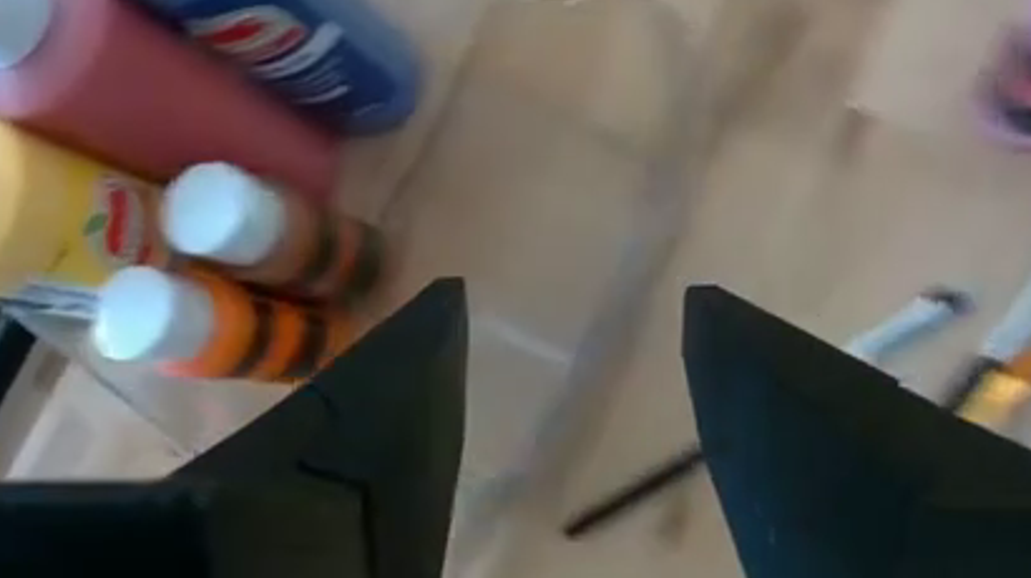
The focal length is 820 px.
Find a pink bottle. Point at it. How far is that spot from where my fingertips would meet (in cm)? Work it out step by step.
Where the fingertips would meet: at (578, 315), depth ~ 11.0 cm
Pink bottle: at (79, 69), depth ~ 21.6 cm
Forward = object depth - fingertip depth = 21.6 - 11.0 = 10.6 cm
Right of the fingertips ~ -12.3 cm
Down from the fingertips ~ -4.7 cm
Total distance = sqrt(forward**2 + right**2 + down**2) = sqrt(10.6**2 + (-12.3)**2 + (-4.7)**2) = 16.9 cm
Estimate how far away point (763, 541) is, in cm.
8.2
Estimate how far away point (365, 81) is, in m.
0.30
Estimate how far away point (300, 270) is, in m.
0.26
